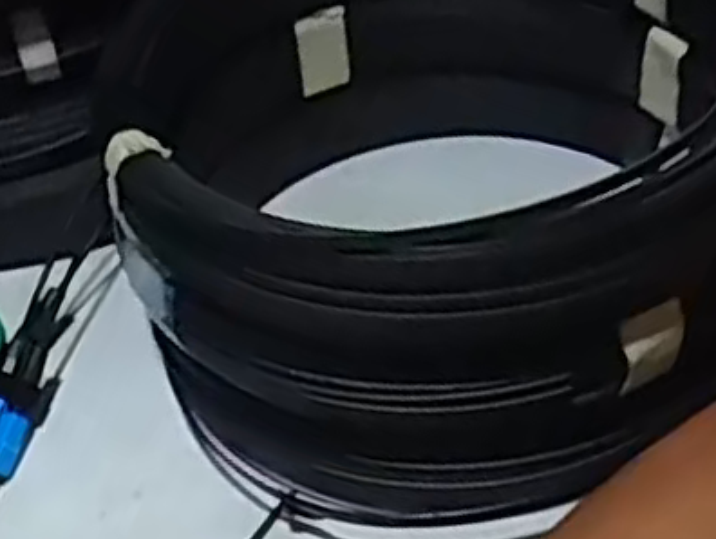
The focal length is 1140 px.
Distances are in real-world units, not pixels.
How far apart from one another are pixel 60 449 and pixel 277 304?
15.0 centimetres

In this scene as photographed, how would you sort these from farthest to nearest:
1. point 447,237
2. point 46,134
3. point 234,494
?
point 46,134 > point 234,494 > point 447,237

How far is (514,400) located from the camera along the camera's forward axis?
0.373 meters

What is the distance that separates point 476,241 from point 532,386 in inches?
2.37

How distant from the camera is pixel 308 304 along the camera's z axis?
0.358 metres

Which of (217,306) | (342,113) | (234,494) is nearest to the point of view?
(217,306)

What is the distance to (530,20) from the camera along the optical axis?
1.763 feet

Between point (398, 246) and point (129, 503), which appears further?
point (129, 503)

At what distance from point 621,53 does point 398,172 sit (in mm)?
135

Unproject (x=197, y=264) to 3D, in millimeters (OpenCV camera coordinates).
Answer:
(-53, -1, 376)

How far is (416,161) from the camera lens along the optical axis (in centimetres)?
60.2

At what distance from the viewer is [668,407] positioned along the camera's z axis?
1.327 feet

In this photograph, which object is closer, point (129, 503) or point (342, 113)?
point (129, 503)

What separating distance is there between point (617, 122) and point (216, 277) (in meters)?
0.258

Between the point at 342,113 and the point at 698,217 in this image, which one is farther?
the point at 342,113

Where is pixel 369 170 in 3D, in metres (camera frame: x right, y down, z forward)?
(0.006, -0.051, 0.596)

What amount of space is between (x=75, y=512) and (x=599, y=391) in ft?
0.676

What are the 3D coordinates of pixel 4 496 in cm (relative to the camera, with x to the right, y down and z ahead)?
(-13.9, 8.9, 44.7)

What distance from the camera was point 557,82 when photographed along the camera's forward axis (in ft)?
1.812

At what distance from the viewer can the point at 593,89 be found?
1.793 feet

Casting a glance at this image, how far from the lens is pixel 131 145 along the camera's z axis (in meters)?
0.391

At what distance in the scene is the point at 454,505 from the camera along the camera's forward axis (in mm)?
404

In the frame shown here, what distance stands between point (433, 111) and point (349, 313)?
25.8cm
